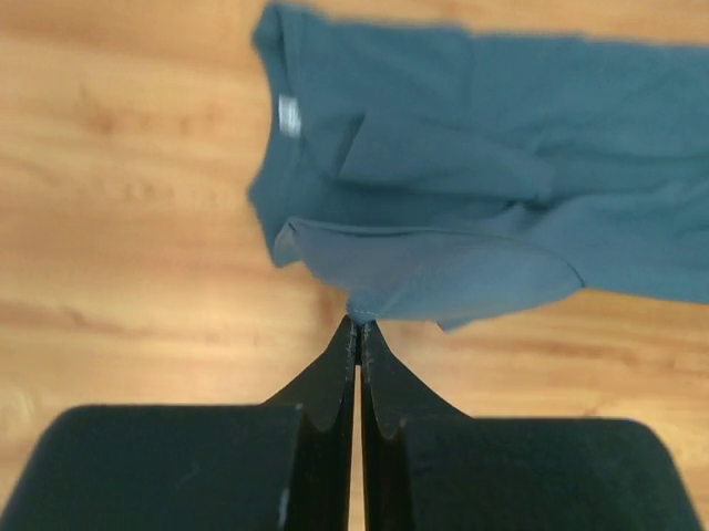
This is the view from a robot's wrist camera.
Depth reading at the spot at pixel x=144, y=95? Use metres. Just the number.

0.386

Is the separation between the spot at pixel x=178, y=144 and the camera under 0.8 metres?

yes

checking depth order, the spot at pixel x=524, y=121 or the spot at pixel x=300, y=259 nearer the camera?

spot at pixel x=300, y=259

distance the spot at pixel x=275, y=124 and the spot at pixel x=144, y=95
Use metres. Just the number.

0.118

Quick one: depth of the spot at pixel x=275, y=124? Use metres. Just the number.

0.400

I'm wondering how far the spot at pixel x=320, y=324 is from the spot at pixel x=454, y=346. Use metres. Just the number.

0.130

